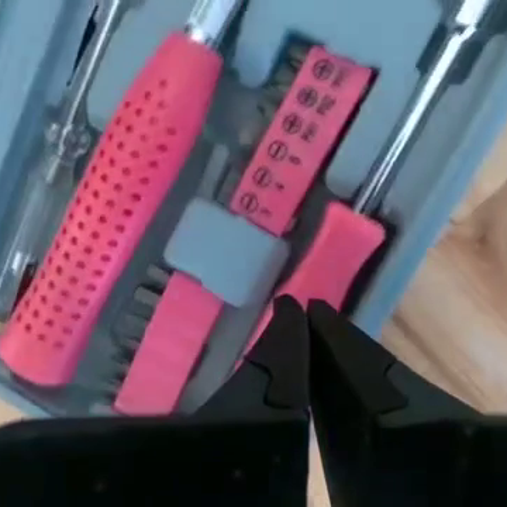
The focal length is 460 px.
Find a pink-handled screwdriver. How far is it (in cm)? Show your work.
Location: (123, 197)
Edge pixels: (89, 167), (161, 204)
Span in pixels = √((161 − 89)² + (204 − 167)²) = 81 px
Physical span ≈ 2.2 cm
Distance from the camera = focal length × physical span ÷ span in pixels = 460 × 2.2 ÷ 81 = 12.5 cm
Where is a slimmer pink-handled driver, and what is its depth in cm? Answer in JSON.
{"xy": [333, 261], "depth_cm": 12.2}
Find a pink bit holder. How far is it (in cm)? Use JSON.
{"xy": [290, 134], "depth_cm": 12.5}
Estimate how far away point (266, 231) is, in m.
0.127
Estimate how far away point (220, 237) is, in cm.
12.8
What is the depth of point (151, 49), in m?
0.129
